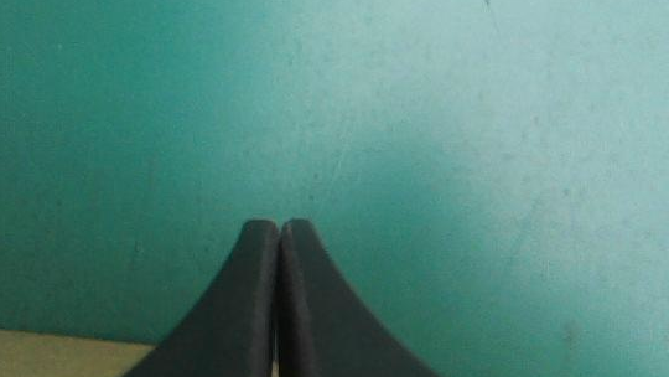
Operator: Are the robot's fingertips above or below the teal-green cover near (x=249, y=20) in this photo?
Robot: The robot's fingertips appear below the teal-green cover near (x=249, y=20) in the photo.
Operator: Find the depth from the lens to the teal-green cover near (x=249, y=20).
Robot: In camera coordinates, the teal-green cover near (x=249, y=20) has a depth of 297 millimeters.
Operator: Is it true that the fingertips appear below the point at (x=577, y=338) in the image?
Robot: No.
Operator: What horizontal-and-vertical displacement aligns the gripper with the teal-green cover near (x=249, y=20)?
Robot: The lateral and vertical move bringing the gripper in line with the teal-green cover near (x=249, y=20) is 12 millimeters left and 6 millimeters up.
